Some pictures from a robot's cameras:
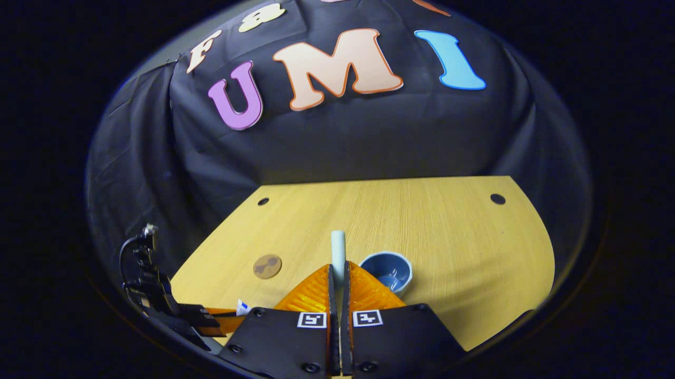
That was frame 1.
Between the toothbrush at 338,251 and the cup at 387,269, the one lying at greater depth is the cup.
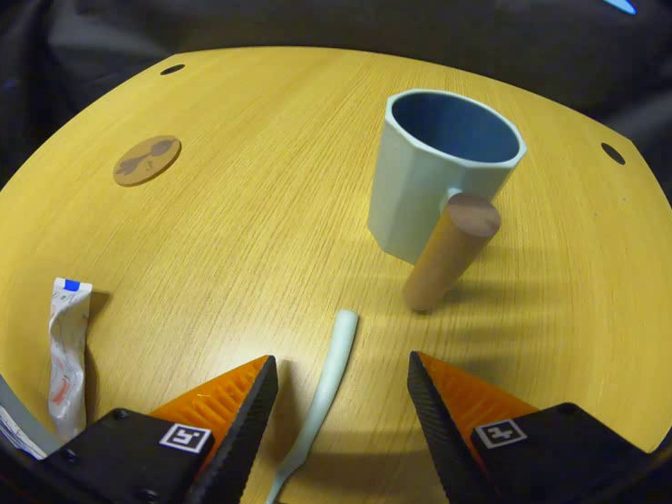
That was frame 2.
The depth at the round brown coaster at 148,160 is 24.5 cm.
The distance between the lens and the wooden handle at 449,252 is 10.3 cm.
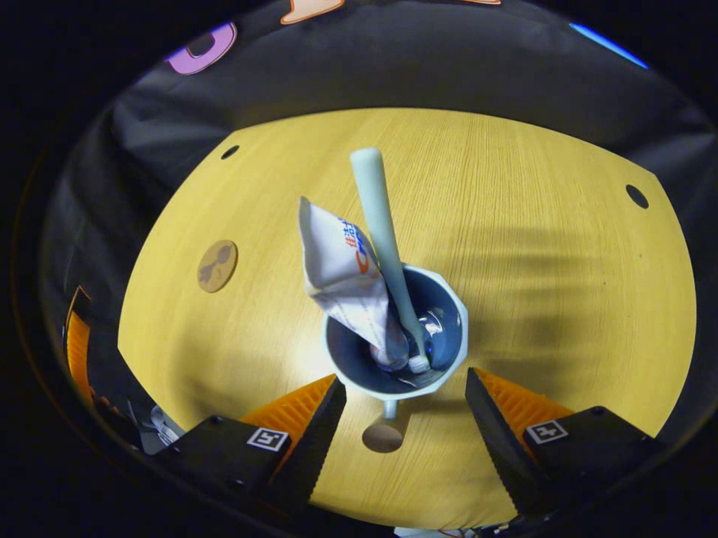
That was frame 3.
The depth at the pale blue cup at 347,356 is 12.5 cm.
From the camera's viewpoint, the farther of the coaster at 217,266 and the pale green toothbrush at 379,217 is the coaster.
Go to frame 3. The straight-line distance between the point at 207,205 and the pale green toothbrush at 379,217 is 43.7 cm.
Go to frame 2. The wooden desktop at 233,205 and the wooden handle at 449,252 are 17.4 cm apart.
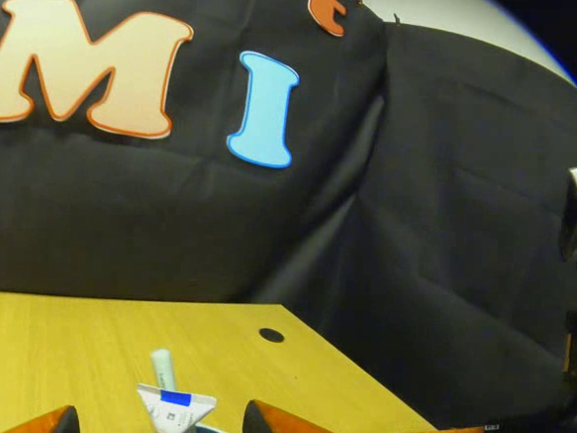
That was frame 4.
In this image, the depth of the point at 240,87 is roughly 61.9 cm.
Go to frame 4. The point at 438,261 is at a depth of 74.7 cm.
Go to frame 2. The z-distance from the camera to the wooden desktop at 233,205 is 21.7 cm.
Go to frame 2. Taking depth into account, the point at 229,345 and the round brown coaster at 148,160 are 23.3 cm apart.
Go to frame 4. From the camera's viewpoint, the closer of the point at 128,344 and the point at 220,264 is the point at 128,344.
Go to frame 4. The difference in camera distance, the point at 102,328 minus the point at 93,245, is -6.7 cm.
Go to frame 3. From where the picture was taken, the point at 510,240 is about 21.1 cm away.
